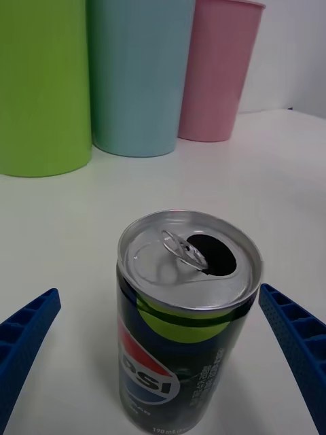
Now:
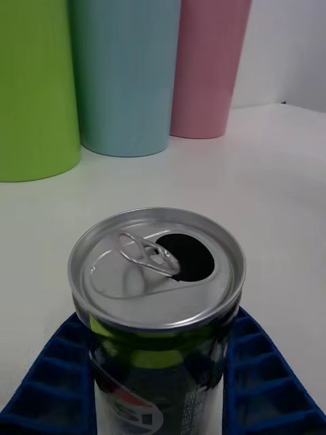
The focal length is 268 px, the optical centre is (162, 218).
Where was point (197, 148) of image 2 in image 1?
[204, 151]
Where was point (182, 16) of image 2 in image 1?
[194, 23]
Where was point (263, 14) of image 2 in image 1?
[273, 22]
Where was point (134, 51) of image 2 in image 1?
[147, 55]
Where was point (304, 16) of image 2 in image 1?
[313, 25]
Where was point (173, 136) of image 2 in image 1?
[181, 138]
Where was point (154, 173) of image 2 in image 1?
[162, 174]
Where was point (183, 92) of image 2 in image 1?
[192, 96]
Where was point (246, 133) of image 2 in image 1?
[252, 138]
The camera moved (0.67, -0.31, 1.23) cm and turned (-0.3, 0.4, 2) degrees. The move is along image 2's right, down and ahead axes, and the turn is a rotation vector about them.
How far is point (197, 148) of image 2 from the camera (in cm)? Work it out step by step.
In image 1: (204, 151)
Lens distortion: small
Corrected for the turn = (204, 151) rotated by (0.3, -0.4, -2) degrees = (200, 148)
Disparity in x = 200 - 197 = 3 px, too small to triangulate
Estimated depth ≈ 46.9 cm
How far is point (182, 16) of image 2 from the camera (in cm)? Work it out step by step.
In image 1: (194, 23)
Lens distortion: small
Corrected for the turn = (194, 23) rotated by (0.3, -0.4, -2) degrees = (185, 20)
Disparity in y = 20 - 16 = 4 px, too small to triangulate
Estimated depth ≈ 40.1 cm
